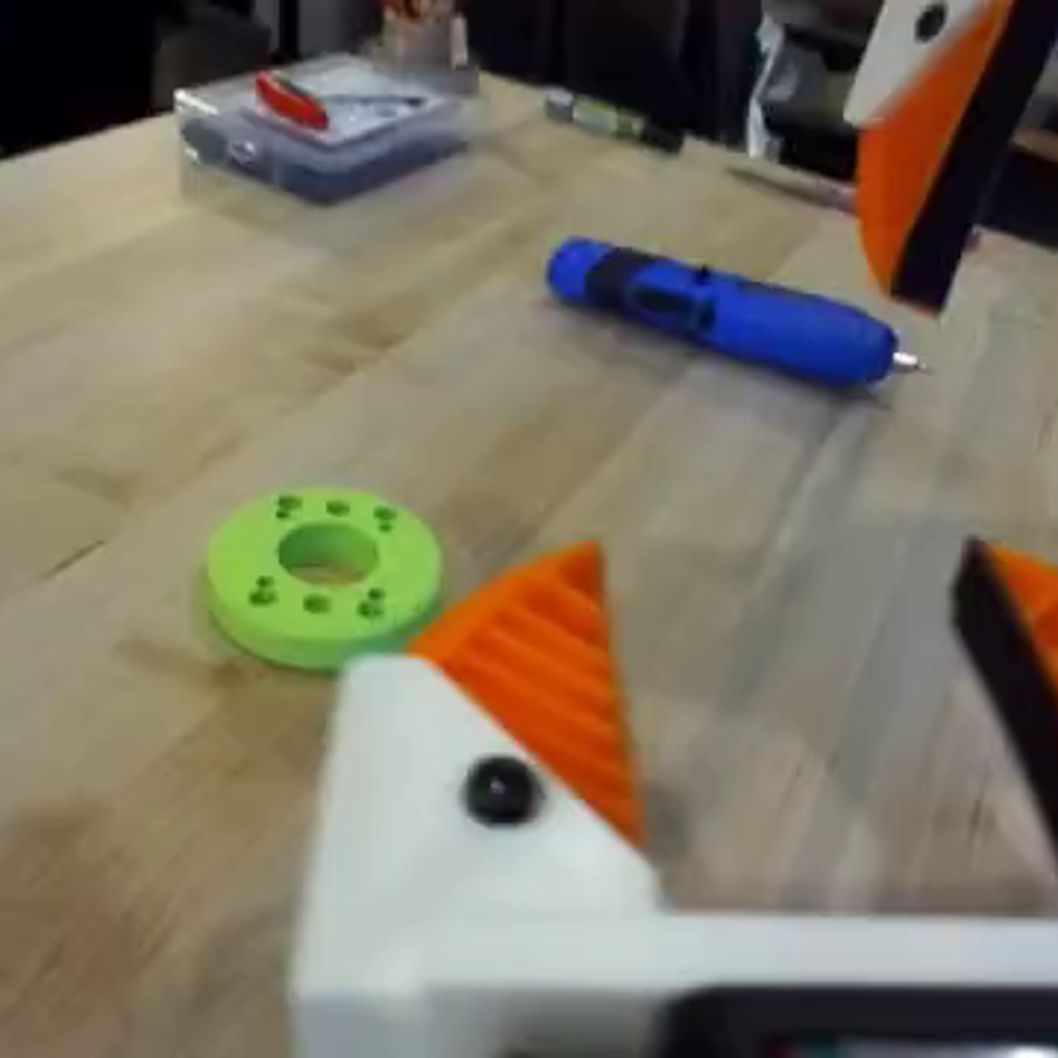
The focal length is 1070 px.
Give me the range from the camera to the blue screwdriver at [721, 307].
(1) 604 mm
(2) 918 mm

1

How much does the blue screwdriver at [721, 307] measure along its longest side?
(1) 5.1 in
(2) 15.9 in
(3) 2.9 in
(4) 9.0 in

4

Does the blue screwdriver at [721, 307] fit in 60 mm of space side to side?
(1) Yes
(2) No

1

